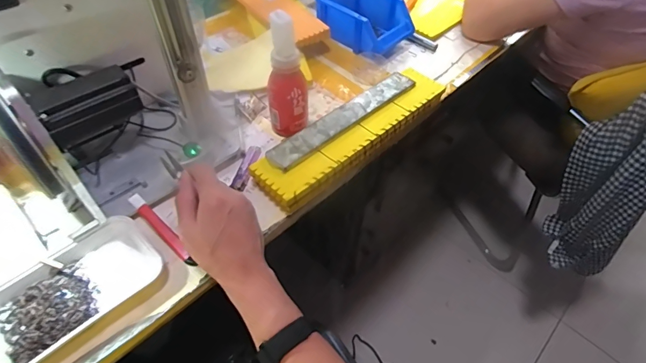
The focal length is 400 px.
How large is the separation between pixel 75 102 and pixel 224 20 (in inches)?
19.19

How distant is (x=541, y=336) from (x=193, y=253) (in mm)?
1166

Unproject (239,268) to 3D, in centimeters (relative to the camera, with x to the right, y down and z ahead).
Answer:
(-9.2, 9.7, 45.3)

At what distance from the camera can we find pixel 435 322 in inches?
48.90

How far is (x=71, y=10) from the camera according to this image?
492 millimetres

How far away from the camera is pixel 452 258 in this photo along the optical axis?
137.2 centimetres

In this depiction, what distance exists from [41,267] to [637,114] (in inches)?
39.26

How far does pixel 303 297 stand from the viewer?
0.745m

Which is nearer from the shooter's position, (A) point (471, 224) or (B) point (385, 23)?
(B) point (385, 23)

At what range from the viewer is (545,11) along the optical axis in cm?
77.6

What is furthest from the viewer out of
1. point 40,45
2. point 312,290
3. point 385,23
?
point 385,23

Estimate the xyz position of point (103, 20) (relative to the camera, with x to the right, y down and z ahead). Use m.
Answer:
(-0.283, -0.209, 0.533)

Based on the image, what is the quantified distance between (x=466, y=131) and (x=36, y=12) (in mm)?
950

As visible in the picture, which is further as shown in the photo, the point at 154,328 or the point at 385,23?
the point at 385,23

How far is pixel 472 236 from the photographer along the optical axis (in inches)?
55.50

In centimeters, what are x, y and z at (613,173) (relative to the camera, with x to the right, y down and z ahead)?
(59.7, -1.6, 79.6)

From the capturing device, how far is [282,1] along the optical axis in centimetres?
81.8

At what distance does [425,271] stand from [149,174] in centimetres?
102.0

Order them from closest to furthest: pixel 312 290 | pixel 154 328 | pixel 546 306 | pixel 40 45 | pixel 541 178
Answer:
pixel 154 328
pixel 40 45
pixel 312 290
pixel 541 178
pixel 546 306

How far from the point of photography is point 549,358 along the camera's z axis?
1.157 meters

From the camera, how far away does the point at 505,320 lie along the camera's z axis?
4.082 feet

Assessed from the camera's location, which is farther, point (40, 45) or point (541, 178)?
point (541, 178)

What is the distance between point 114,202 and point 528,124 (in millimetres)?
936
